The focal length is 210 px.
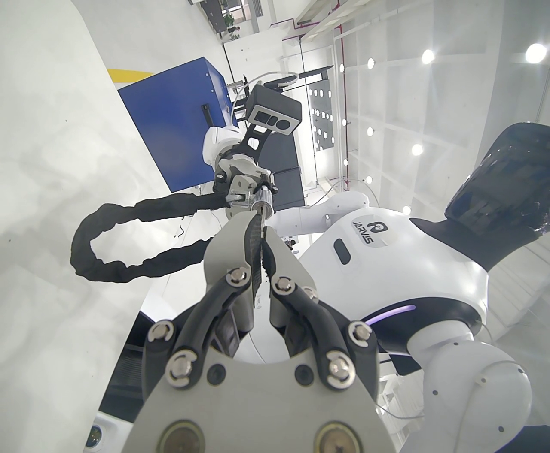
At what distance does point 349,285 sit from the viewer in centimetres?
35.9

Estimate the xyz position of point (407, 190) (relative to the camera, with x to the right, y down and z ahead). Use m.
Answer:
(3.336, -0.919, 4.628)

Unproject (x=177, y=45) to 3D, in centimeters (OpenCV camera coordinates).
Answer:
(-124.4, -268.5, 281.5)

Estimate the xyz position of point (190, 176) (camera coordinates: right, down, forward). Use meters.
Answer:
(-0.297, -0.220, 0.833)

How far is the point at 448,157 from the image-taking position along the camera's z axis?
352.9 centimetres

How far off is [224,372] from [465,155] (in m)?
4.83

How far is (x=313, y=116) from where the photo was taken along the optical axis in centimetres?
603.3

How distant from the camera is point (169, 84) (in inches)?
26.58

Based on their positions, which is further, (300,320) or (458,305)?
(458,305)

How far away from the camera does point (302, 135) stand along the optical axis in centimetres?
616.5

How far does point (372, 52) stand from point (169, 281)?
627.1 centimetres

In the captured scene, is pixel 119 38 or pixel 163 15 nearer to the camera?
pixel 119 38

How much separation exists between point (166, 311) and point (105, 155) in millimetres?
699

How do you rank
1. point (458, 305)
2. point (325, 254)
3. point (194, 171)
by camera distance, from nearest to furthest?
point (458, 305) → point (325, 254) → point (194, 171)

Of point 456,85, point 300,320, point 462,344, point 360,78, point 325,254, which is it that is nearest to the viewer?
point 300,320

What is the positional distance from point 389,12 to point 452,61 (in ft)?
6.11

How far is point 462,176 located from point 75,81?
494.0cm

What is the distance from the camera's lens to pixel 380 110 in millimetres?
4799

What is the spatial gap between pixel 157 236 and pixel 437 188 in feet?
16.92

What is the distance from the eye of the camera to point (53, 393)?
21.2 centimetres

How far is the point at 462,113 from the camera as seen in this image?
307.5 cm

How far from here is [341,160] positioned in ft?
21.54
